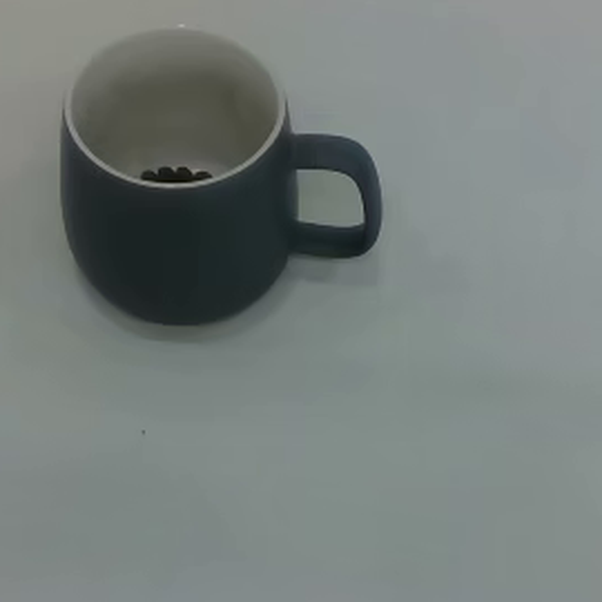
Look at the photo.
Q1. the cup, width
(Unit: centimeters) No need to be exact.
A1. I'd put it at 10 cm.

